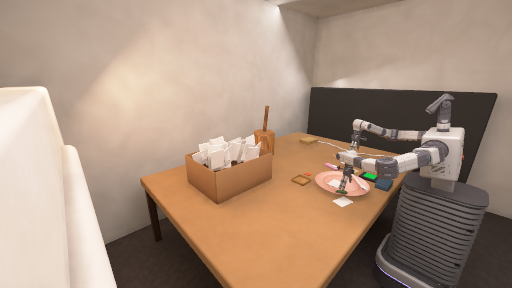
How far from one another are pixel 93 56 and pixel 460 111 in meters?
3.845

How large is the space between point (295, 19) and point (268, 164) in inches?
103.94

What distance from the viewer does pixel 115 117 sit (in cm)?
186.0

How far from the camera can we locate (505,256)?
190.9 centimetres

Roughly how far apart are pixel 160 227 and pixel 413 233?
237.4cm

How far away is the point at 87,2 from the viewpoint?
1.567 meters

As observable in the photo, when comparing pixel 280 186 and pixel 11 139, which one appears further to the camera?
pixel 280 186

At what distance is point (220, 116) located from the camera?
2.646 meters

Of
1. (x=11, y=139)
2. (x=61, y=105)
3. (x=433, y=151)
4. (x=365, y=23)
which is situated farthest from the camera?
(x=365, y=23)

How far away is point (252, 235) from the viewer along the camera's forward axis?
118.9cm

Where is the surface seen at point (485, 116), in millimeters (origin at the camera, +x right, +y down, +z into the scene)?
(2564, -307, 2252)

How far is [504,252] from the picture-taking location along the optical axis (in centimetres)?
195.3

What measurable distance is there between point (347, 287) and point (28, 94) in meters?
2.225

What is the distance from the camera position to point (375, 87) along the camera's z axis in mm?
3166

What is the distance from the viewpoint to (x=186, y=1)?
6.729 ft

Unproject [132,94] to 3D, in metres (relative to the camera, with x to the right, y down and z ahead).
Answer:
(-1.171, -0.469, 1.911)

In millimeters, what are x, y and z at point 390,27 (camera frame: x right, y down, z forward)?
(1917, -1660, 2872)

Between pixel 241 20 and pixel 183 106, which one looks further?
pixel 241 20

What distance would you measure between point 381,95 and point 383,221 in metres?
1.747

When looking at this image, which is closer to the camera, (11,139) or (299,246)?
(11,139)

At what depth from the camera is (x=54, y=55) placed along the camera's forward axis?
1.511m

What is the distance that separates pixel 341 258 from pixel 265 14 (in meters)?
2.956

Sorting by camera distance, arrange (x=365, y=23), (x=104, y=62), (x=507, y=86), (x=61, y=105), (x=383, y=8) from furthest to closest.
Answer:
(x=365, y=23) → (x=383, y=8) → (x=507, y=86) → (x=104, y=62) → (x=61, y=105)
